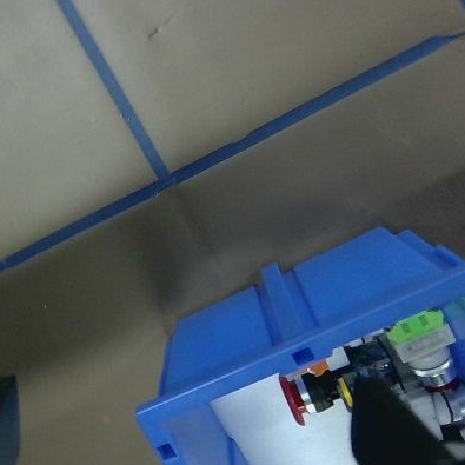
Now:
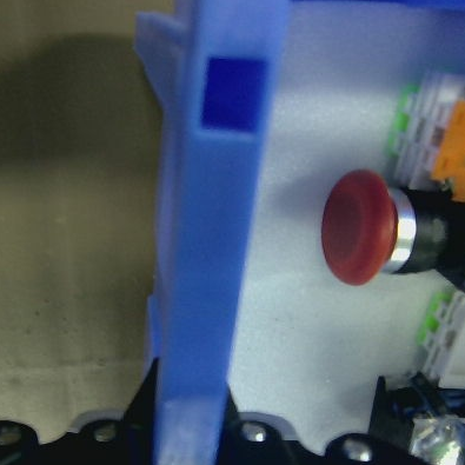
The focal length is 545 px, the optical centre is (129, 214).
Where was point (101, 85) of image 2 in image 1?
out of view
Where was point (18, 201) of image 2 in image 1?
out of view
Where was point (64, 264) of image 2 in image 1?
out of view
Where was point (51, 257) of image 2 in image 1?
out of view
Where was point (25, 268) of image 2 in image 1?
out of view
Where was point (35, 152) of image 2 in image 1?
out of view
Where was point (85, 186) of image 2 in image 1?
out of view
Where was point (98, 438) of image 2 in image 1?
on the gripper
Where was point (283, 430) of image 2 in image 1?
on the gripper
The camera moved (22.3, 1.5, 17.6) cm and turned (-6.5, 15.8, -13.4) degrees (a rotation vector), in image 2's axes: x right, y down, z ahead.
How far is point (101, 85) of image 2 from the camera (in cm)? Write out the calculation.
In image 1: out of view, so can't triangulate
Depth ≈ 25.6 cm
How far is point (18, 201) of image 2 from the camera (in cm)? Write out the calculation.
In image 1: out of view, so can't triangulate
Depth ≈ 27.3 cm
